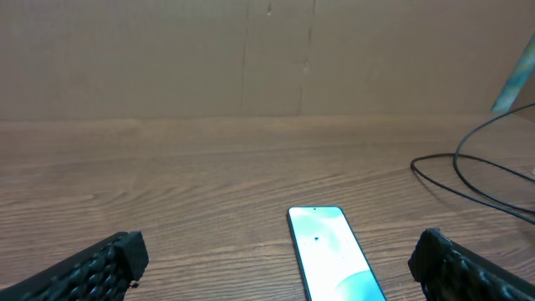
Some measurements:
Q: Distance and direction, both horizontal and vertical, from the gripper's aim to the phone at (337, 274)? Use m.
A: right by 0.071 m, down by 0.164 m
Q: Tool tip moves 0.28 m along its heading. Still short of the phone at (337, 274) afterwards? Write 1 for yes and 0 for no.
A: 0
